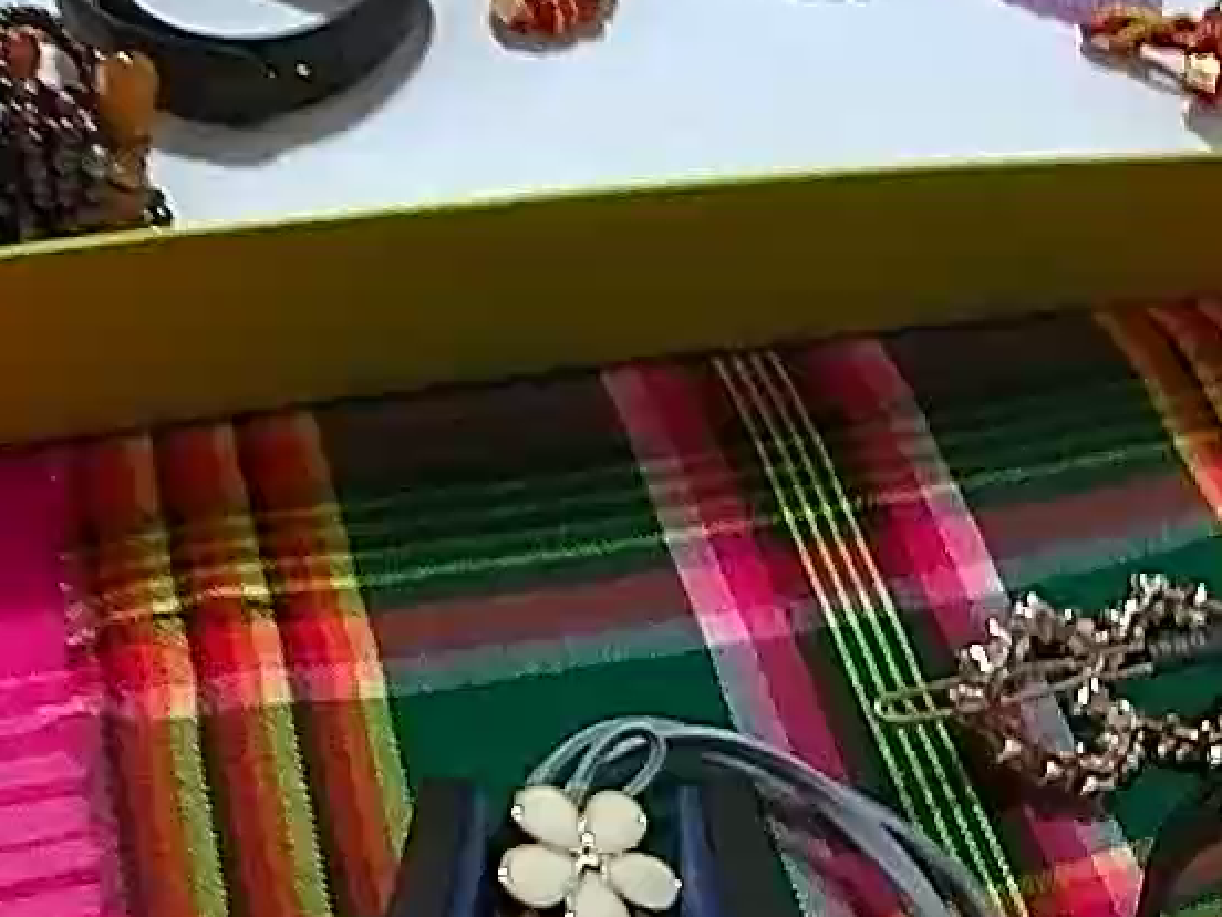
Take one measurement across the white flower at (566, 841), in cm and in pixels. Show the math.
True span ≈ 1.5 cm
Edge pixels: (518, 792), (638, 913)
Span in the image = √((638 - 518)² + (913 - 792)²) = 170 px
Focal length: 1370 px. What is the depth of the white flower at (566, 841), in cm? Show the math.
Depth = focal length · true span / span in the image = 1370 · 1.5 / 170 = 12.1 cm
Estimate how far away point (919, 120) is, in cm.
21.1
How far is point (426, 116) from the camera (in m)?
0.199
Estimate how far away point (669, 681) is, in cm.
14.8
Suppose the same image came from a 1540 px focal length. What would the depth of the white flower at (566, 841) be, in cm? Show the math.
Depth = focal length · true span / span in the image = 1540 · 1.5 / 170 = 13.6 cm
